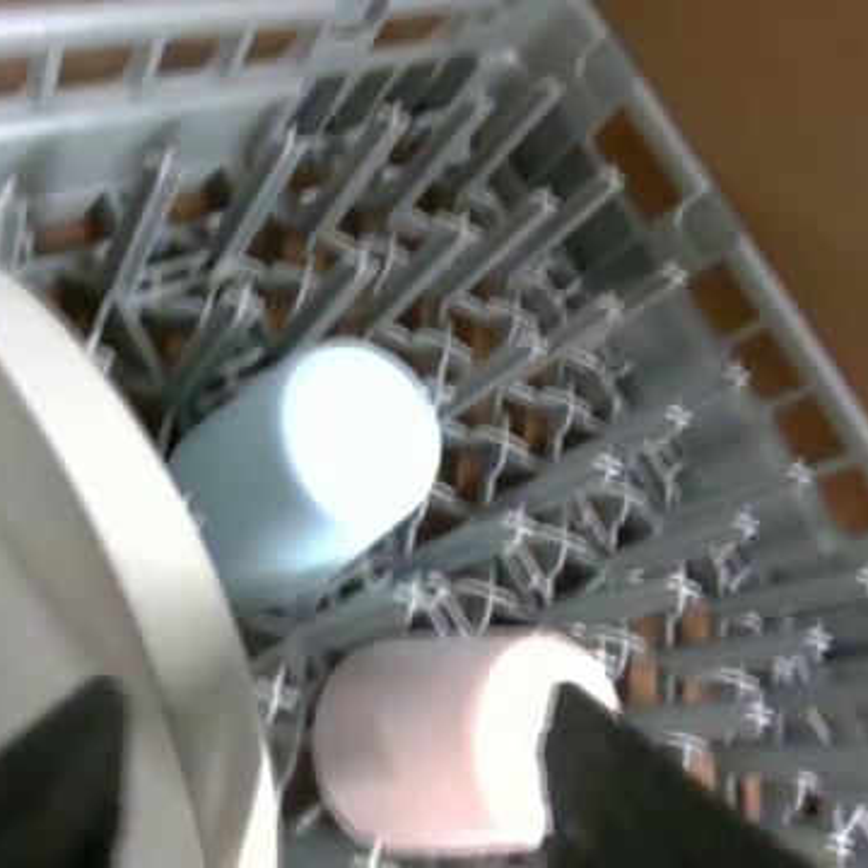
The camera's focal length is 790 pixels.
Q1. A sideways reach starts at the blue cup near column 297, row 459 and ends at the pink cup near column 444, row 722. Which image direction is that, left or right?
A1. Right

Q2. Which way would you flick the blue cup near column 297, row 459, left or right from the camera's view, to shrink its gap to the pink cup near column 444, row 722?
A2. Right

